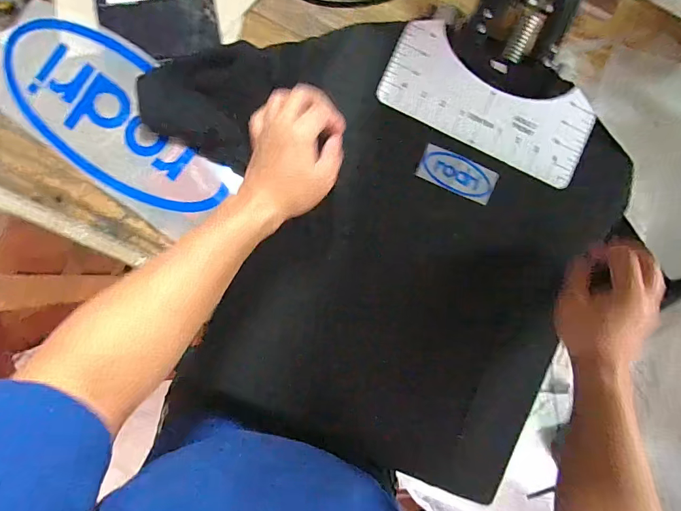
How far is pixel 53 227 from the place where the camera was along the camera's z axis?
21.67 inches

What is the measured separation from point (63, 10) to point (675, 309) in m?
1.001

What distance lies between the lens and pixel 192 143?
56.6cm

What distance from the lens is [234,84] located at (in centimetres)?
56.4

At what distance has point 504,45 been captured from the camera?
567 millimetres

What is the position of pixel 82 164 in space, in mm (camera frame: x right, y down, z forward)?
(-364, -128, 562)

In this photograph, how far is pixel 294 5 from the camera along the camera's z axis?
23.95 inches

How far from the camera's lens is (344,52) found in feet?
1.597

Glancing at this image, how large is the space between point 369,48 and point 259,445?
47.3 cm

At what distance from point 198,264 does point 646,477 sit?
0.420 meters

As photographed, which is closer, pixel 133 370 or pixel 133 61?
pixel 133 370

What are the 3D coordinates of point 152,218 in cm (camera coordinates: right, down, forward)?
(-26.7, -5.2, 56.7)

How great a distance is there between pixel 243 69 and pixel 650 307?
1.825 ft

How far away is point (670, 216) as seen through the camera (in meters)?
0.672

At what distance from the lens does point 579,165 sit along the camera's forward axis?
1.655 feet

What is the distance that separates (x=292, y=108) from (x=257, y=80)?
0.203m

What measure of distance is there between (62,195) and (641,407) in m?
0.926

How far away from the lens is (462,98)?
491 mm

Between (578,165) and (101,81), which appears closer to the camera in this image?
(578,165)

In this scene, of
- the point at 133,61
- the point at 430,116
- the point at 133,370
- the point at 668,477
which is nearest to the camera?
the point at 133,370

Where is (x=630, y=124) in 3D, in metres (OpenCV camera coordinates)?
(0.461, -0.209, 0.663)

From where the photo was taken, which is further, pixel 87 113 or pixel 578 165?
pixel 87 113

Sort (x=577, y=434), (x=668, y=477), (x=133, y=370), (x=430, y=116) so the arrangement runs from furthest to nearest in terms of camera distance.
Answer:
(x=668, y=477) > (x=430, y=116) > (x=577, y=434) > (x=133, y=370)
